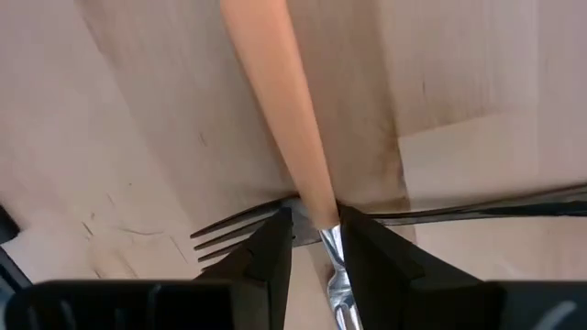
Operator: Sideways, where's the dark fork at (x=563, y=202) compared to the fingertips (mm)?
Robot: 82 to the right
